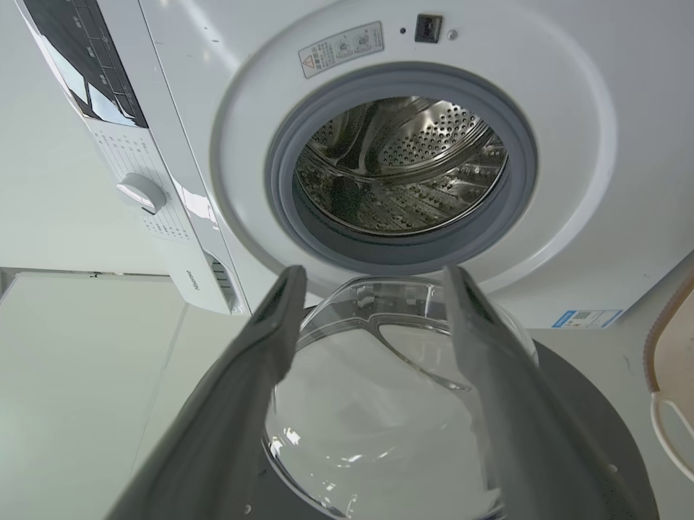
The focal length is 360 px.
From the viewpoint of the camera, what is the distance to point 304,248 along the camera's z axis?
570 millimetres

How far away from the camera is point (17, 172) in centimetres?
113.4

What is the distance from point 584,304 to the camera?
2.037 ft

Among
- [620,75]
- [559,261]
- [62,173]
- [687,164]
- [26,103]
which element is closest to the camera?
[620,75]

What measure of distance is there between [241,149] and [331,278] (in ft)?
0.895

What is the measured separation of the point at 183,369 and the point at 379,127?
964mm

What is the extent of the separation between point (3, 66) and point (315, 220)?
934 millimetres

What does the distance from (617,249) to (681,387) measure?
19.9cm

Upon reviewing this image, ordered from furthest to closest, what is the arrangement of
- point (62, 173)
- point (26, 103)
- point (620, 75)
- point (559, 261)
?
point (62, 173)
point (26, 103)
point (559, 261)
point (620, 75)

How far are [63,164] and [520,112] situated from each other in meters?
1.283

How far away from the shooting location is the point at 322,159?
85.5 cm

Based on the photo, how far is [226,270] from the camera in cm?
59.3

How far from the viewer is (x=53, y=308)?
138.7 cm

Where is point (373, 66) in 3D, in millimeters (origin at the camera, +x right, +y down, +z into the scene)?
(25, -187, 340)

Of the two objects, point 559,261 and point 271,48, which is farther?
point 559,261

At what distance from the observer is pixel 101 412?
1083mm

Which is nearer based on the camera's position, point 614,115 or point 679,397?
point 614,115

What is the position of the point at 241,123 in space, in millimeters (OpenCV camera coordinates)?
(-115, -149, 395)

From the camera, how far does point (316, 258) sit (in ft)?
1.920

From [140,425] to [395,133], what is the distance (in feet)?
3.502

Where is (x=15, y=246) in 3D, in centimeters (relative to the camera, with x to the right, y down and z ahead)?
(-129.8, -5.2, 142.9)

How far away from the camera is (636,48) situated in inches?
11.48

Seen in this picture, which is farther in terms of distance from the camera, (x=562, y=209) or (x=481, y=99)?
(x=562, y=209)
